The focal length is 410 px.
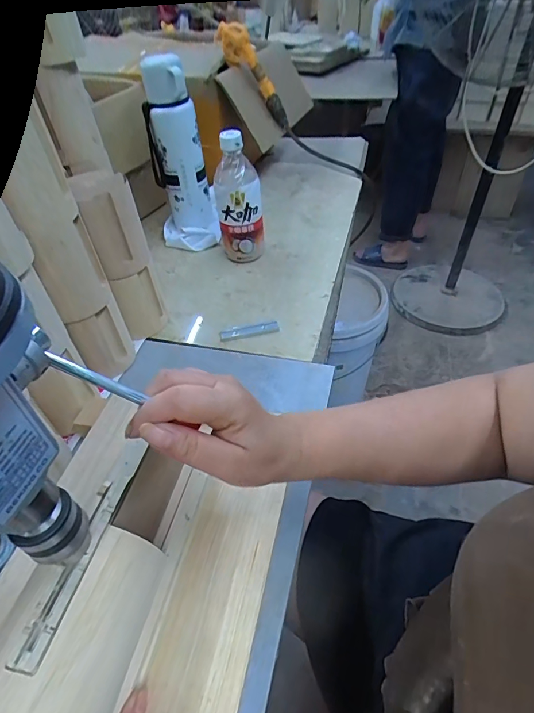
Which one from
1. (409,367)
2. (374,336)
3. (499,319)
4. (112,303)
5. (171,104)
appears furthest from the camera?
(499,319)

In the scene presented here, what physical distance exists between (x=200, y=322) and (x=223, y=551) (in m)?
0.321

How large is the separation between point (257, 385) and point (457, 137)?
64.90 inches

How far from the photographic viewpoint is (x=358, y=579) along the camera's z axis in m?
0.404

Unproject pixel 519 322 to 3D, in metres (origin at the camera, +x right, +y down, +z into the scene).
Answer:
(0.944, -0.126, 1.535)

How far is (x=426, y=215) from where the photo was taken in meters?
1.889

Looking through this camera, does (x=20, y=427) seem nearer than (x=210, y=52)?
Yes

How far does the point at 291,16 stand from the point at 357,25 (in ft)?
1.864

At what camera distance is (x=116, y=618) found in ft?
0.811

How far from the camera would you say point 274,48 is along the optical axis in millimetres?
807

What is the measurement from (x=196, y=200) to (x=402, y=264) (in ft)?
4.213

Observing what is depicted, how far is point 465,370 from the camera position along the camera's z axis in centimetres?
139.5

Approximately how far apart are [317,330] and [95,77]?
2.001 ft

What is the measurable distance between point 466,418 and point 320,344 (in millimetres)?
266

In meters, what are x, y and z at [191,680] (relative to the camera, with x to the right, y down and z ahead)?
(-0.050, 0.216, 0.274)

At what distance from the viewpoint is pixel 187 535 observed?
332mm

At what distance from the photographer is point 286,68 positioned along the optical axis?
32.72 inches

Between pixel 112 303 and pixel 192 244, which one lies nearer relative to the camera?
pixel 112 303

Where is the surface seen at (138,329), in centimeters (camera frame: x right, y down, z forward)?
(-17.2, -3.6, 55.0)

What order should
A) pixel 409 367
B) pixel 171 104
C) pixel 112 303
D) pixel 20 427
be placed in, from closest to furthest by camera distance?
pixel 20 427, pixel 112 303, pixel 171 104, pixel 409 367

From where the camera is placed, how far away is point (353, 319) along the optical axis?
987mm

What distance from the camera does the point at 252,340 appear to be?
0.545 meters

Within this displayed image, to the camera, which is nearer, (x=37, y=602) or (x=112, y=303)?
(x=37, y=602)
